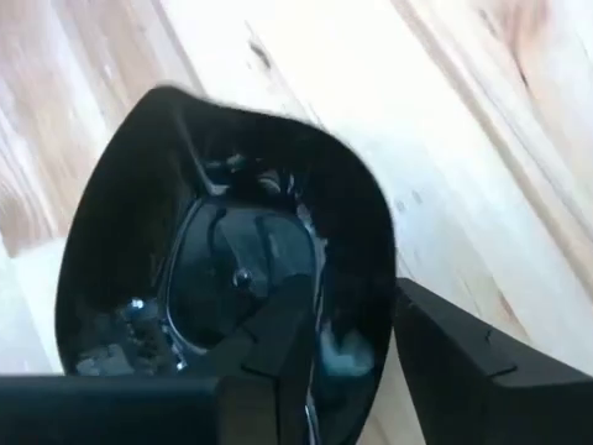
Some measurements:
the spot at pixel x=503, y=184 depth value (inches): 5.2
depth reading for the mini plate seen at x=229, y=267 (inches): 4.9
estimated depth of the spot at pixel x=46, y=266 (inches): 5.2
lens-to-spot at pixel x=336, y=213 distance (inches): 5.0
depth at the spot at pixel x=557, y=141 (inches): 5.3
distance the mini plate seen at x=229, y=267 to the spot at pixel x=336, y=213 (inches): 1.5
